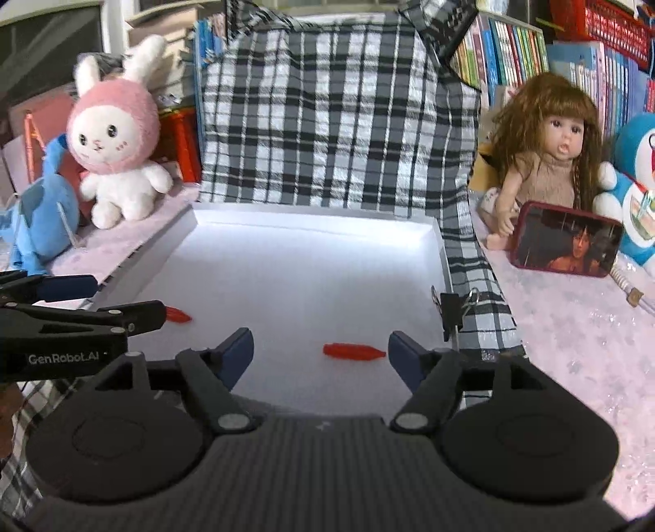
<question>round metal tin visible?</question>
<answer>nope</answer>
<question>Roughly how far is the point at (335,304) from the point at (390,201) in the actual scene (cm)? Digits only.</question>
<answer>19.9</answer>
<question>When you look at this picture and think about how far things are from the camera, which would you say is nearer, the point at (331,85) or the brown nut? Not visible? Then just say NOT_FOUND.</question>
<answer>NOT_FOUND</answer>
<question>Estimate the camera's range to the doll seen at (549,155). (Unit: cm) Digits only. Not visible? Then just say NOT_FOUND.</question>
<answer>28.4</answer>
<question>What depth would a depth sensor at the camera report for the black clip (cm)? Digits only. Not visible? Then just say NOT_FOUND.</question>
<answer>21.0</answer>
<question>How far does the point at (78,152) lie from the point of view of this shot (cm)? Digits only.</question>
<answer>33.1</answer>
